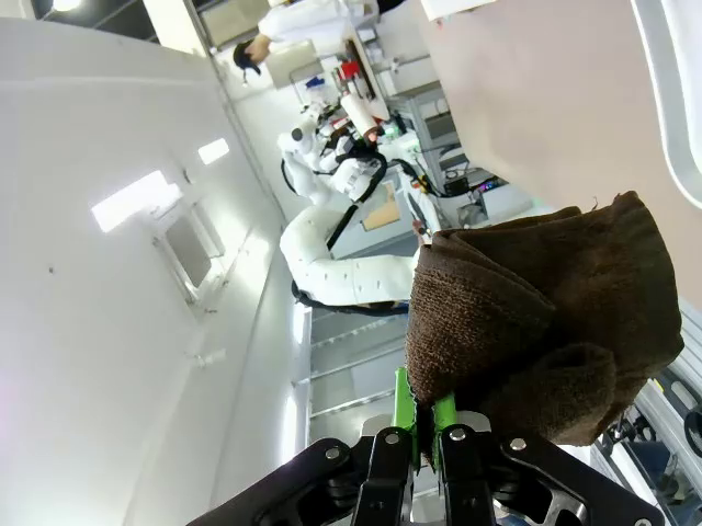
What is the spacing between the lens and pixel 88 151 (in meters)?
2.072

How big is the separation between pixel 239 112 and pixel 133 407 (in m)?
4.773

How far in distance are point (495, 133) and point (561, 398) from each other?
710mm

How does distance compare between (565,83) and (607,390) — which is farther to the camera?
(565,83)

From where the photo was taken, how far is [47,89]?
1741mm

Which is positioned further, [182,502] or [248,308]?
[248,308]

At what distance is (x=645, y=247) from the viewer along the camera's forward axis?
12.2 cm

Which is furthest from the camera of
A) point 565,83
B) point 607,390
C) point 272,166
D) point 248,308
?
point 272,166

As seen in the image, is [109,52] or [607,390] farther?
[109,52]

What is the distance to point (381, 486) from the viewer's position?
0.268ft

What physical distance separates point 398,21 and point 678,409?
286.6cm

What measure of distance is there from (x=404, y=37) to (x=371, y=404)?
10.902 ft

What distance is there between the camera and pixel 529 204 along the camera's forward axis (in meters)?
2.214

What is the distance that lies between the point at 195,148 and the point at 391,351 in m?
3.081

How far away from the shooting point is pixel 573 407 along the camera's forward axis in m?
0.118

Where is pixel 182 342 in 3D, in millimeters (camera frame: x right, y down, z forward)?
(-1086, 449, 2496)

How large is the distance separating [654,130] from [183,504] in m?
2.416

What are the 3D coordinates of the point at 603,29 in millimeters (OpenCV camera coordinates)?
(256, -245, 282)

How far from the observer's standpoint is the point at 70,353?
1544 millimetres

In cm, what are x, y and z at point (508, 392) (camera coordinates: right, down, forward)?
(5.5, 4.0, 12.4)

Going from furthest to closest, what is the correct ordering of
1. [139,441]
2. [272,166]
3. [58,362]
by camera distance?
[272,166], [139,441], [58,362]

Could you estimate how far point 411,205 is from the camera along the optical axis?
307.5cm

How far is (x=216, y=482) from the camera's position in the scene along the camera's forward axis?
2.210m
